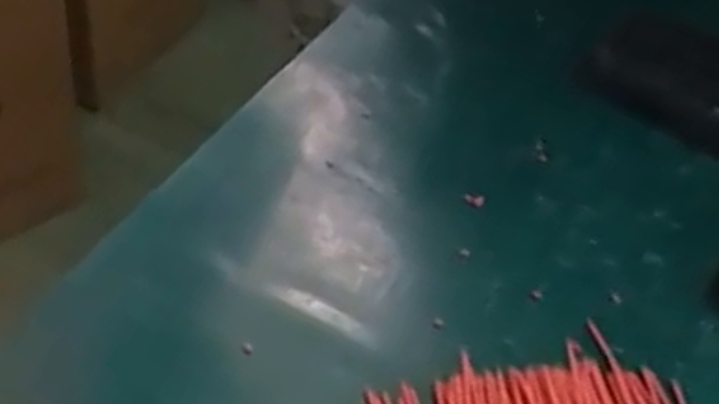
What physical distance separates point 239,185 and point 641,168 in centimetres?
15.4

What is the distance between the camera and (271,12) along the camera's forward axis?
170.9 cm

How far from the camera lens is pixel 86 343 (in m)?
0.329

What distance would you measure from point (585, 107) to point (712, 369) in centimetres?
13.5

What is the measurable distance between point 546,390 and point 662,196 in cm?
11.5

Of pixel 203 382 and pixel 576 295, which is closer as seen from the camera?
pixel 203 382

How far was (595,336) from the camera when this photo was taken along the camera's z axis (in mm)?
362

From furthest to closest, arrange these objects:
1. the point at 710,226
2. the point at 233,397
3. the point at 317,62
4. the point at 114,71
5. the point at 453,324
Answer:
the point at 114,71, the point at 317,62, the point at 710,226, the point at 453,324, the point at 233,397

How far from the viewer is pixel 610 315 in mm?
371

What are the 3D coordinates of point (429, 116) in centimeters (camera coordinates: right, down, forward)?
(2.7, -3.3, 42.5)

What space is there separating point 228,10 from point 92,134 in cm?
37.3

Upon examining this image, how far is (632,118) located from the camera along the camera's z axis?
1.474 feet

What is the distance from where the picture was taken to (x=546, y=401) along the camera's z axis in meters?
0.330

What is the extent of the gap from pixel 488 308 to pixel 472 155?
3.03 inches

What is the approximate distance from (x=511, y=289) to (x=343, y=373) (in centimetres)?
7.0

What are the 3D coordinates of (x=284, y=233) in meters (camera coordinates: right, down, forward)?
(-0.026, 0.011, 0.382)

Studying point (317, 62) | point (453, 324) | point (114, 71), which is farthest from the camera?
point (114, 71)

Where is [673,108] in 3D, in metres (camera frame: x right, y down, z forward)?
(0.125, -0.037, 0.445)

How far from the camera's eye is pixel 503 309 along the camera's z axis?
367 mm

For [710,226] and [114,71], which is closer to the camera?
[710,226]

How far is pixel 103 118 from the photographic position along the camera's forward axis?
1485 millimetres

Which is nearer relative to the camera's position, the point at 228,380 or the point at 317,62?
the point at 228,380

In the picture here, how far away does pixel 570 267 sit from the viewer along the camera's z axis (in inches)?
15.16
